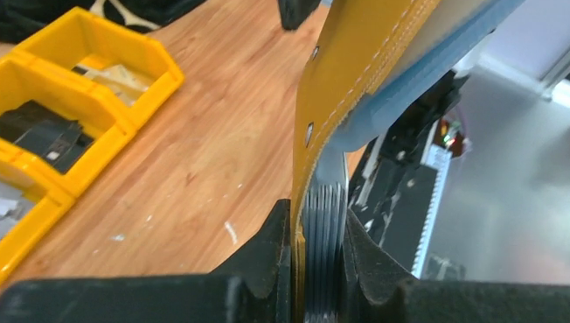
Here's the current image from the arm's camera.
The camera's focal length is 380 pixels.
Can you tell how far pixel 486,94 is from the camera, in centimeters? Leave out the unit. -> 73.8
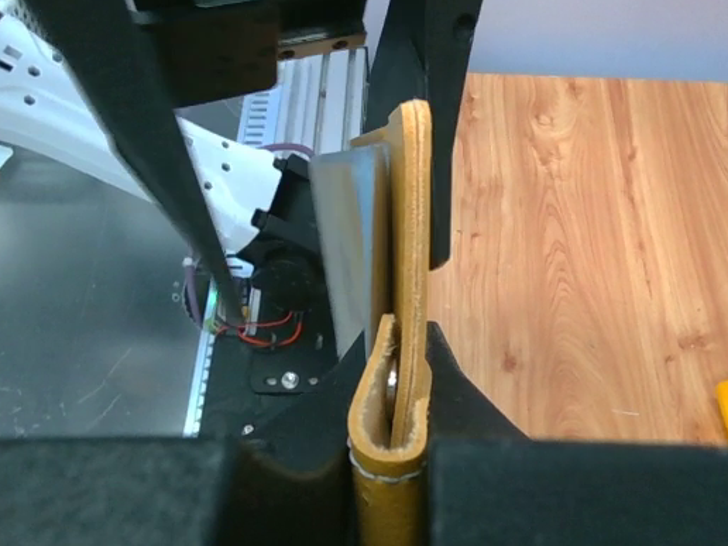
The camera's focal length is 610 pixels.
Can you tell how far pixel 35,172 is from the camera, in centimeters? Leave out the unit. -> 64.0
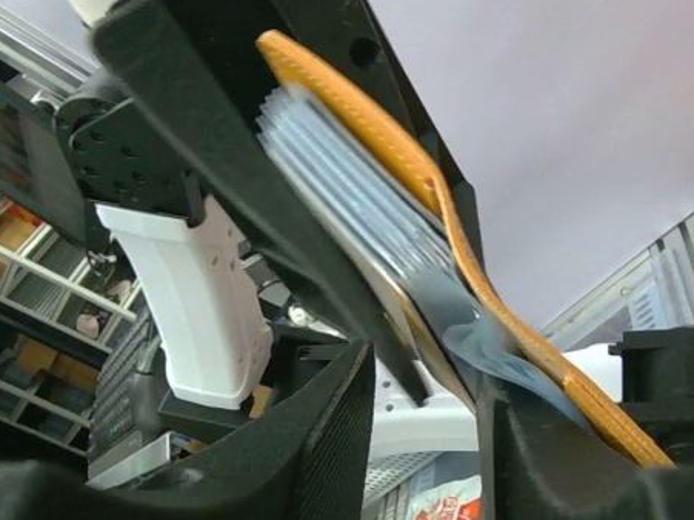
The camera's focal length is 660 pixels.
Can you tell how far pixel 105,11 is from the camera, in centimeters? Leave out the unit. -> 18.8
